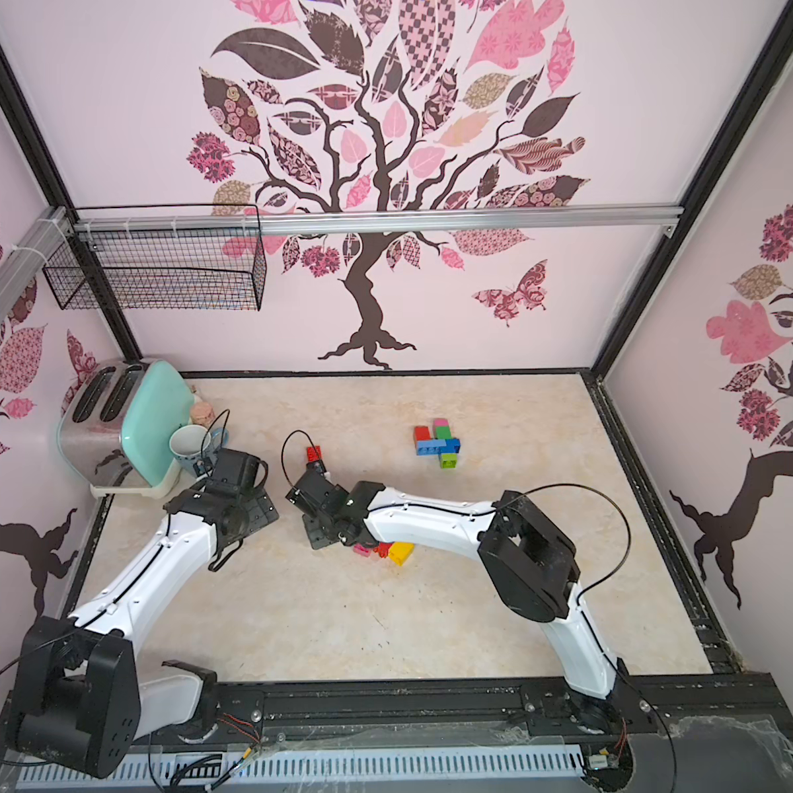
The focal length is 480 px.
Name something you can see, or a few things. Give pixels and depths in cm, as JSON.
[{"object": "blue long lego brick", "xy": [438, 446], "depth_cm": 105.6}, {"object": "black wire basket", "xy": [212, 258], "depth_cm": 96.0}, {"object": "pink patterned small jar", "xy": [202, 414], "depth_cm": 101.1}, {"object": "mint green toaster", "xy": [116, 423], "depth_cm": 89.7}]
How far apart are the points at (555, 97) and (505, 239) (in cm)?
26.5
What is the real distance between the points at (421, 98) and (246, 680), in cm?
101.0
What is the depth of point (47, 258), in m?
0.827
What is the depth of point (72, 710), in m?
0.423
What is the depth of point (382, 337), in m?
1.206
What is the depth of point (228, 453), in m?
0.684
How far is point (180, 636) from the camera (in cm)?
83.7
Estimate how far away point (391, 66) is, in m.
0.762
